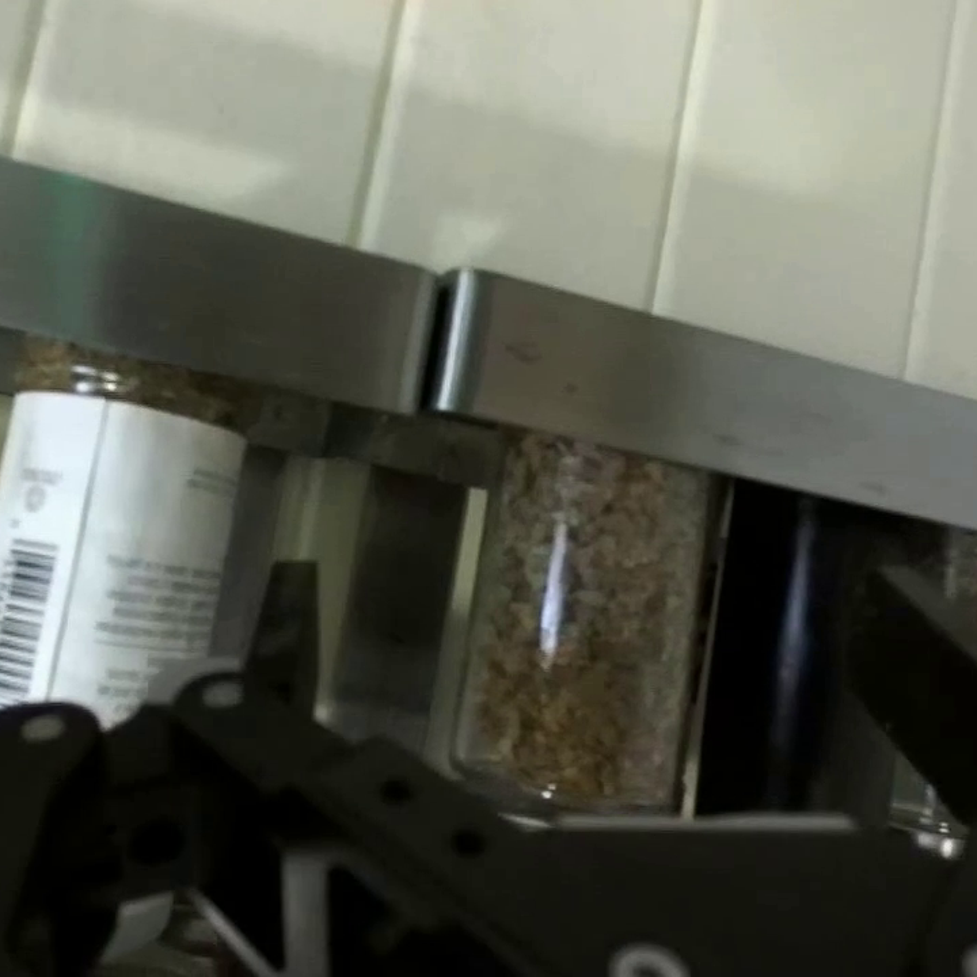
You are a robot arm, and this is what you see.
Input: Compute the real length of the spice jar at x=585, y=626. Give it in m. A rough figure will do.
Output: ~0.06 m
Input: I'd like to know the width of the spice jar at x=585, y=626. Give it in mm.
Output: ~39 mm
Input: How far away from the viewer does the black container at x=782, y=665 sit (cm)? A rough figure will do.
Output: ~21 cm
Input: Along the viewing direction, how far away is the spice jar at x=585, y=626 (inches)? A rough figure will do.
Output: ~7 in
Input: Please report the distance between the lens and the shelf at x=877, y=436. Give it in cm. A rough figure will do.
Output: ~18 cm
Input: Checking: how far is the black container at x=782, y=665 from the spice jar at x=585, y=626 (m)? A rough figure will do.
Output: ~0.06 m
